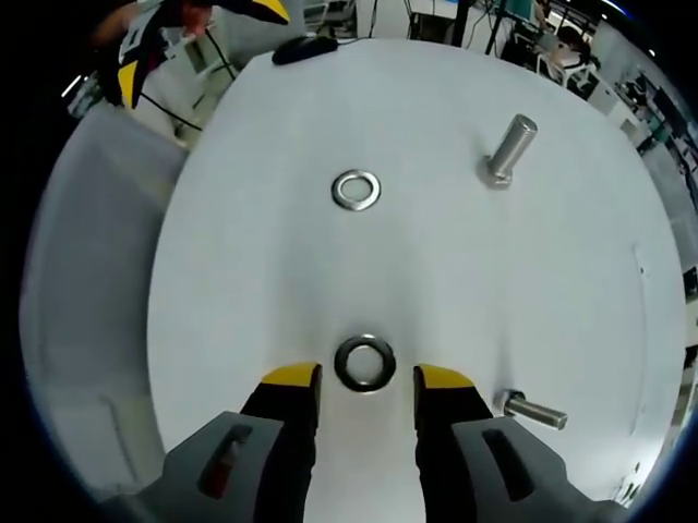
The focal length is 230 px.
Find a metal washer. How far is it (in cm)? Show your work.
Pixel: (343, 201)
Edges: (332, 190), (380, 190)
Size in the image = 380 - 332 = 48 px
True size ~ 3.4 cm
Distance = focal length * true size / size in the image = 230 * 3.4 / 48 = 16.3 cm
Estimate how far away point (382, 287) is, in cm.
13.8
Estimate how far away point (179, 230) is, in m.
0.158
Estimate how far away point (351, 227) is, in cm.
15.1
